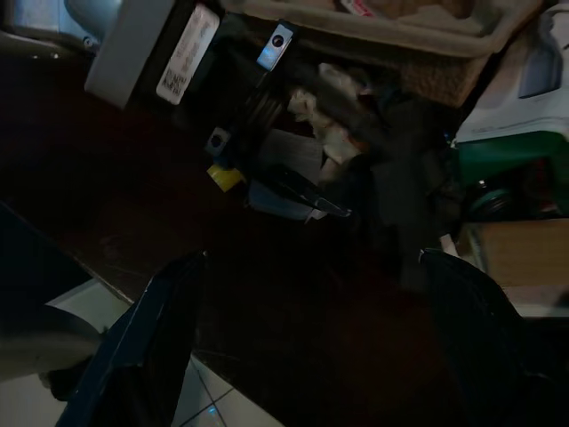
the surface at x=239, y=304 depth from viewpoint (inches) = 8.6
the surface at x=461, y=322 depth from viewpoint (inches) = 3.3
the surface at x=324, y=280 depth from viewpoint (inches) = 8.8
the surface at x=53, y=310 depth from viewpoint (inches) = 17.4
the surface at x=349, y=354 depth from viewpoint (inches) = 8.0
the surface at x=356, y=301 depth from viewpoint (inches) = 8.5
